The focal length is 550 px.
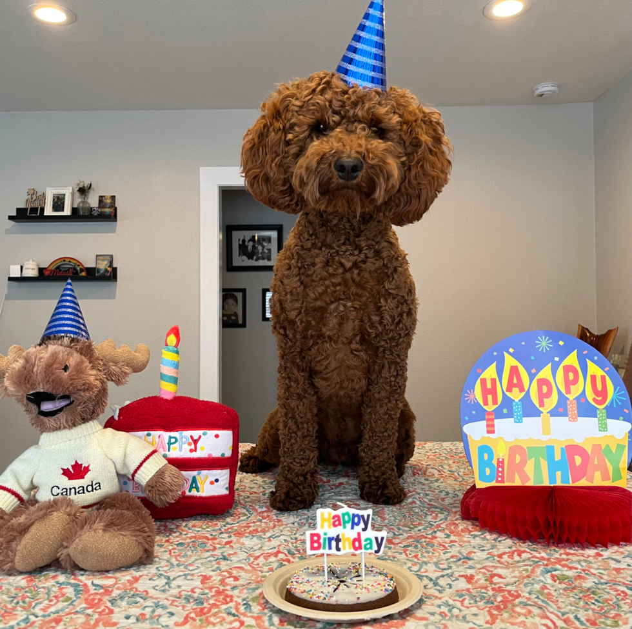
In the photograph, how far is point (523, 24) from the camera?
245 cm

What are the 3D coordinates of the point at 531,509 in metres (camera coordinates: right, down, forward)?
(0.39, 0.36, 1.01)

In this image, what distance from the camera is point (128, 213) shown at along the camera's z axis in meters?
3.40

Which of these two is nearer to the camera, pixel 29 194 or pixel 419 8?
pixel 419 8

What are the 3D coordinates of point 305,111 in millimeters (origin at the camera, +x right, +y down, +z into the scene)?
(-20, -390, 1063)

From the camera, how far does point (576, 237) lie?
337cm

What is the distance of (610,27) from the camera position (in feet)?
8.16

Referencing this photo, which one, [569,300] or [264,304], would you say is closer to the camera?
[569,300]

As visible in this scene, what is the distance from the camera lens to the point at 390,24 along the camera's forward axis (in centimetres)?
245

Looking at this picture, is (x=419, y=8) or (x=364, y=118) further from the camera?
(x=419, y=8)

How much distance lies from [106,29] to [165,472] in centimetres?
224

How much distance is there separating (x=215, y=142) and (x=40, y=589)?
2989mm

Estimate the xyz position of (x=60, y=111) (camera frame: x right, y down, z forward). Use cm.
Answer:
(-157, -125, 341)

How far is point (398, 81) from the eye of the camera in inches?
121

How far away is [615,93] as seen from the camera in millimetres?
3076

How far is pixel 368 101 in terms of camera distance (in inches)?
41.6

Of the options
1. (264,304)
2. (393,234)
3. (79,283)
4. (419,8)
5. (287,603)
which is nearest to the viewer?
(287,603)

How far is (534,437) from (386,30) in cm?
210

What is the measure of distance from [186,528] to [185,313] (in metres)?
2.40

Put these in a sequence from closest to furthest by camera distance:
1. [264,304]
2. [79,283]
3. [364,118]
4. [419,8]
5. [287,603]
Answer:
[287,603] → [364,118] → [419,8] → [79,283] → [264,304]

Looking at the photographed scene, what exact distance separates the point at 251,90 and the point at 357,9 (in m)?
0.99

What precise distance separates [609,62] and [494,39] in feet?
2.31

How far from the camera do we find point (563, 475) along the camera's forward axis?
1.03 m
